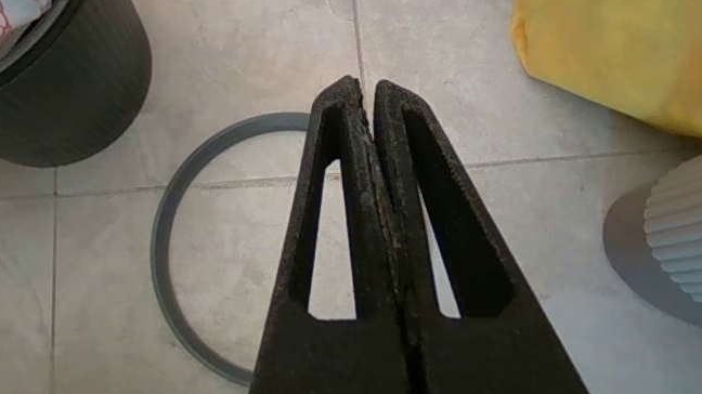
> How much further from the camera does the point at <113, 325> appear to be than the point at <100, 91>?
0.086 m
> At what distance from the camera does the point at <186, 363> appear?
0.633 m
> Please determine whether the point at <217, 140> is closer to the camera than the point at <667, 241>.
no
> Tell me how far into the scene the point at <82, 192> sits, measured from the camera.
0.654 m
> the depth at the point at <547, 114>?
0.684 m
